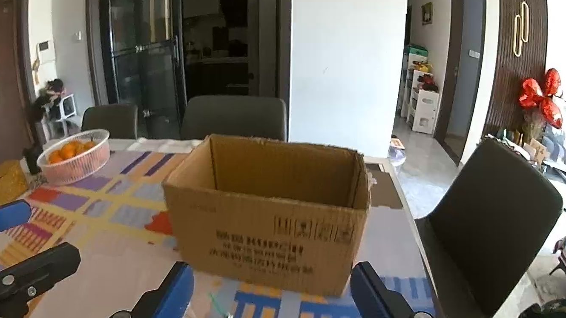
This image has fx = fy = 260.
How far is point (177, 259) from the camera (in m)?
0.38
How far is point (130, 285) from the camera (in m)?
0.33
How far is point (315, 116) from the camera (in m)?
1.41
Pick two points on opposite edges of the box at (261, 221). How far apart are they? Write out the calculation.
Actual size ≈ 20.3 cm
Opposite edges: (251, 282), (275, 141)
Size in pixels = √((275 - 251)² + (282 - 141)²) = 143 px
